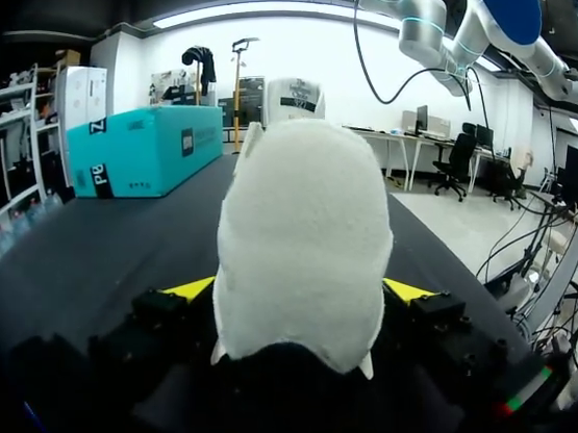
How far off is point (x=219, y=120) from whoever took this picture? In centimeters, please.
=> 60.3 centimeters
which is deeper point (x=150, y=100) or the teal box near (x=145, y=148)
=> point (x=150, y=100)
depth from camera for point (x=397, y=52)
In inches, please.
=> 90.6 inches
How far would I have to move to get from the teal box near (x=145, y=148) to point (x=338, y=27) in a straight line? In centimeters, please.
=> 336.4 centimeters
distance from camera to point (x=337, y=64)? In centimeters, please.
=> 247.1 centimeters
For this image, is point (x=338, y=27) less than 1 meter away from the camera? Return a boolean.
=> false
